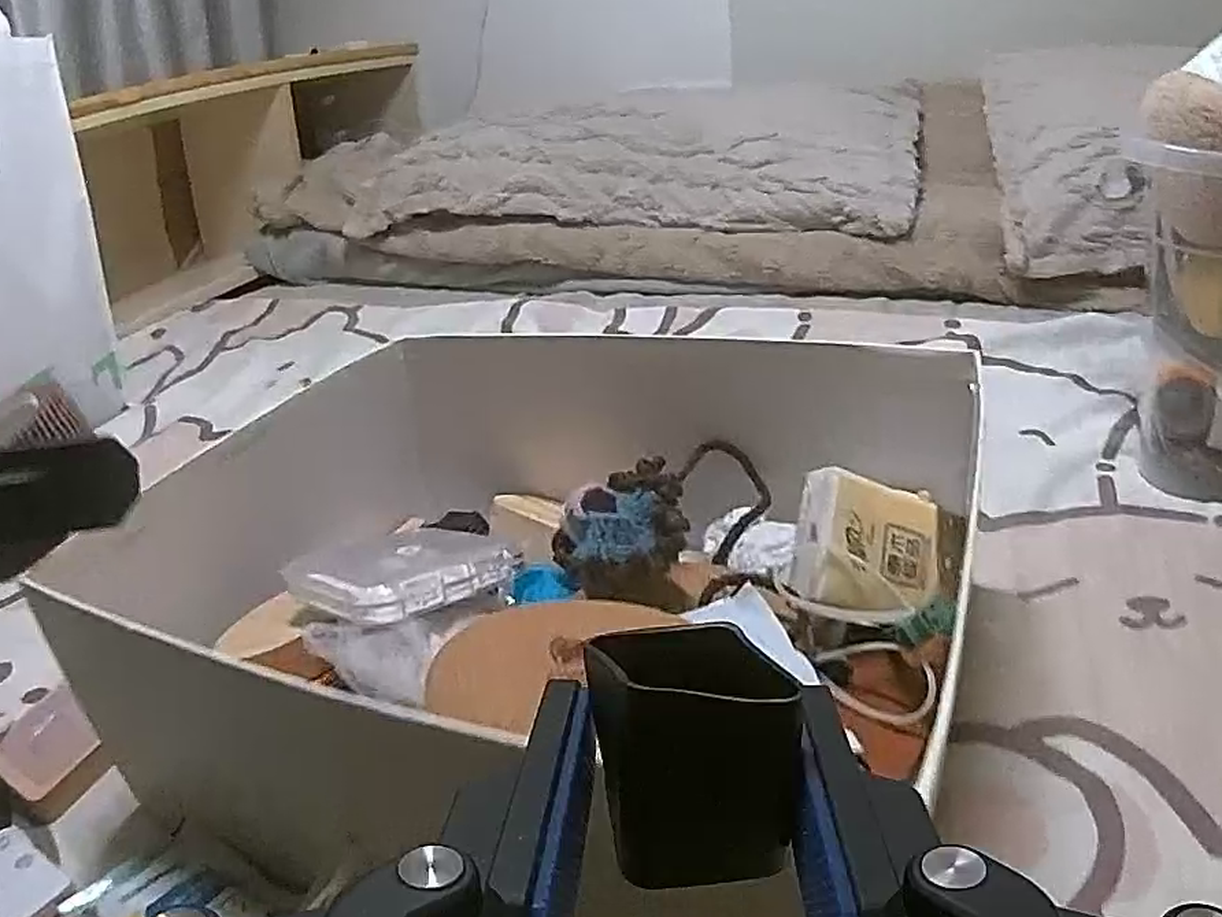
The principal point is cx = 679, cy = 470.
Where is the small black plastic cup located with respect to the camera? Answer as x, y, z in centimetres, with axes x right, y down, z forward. (0.1, 2.9, 10.2)
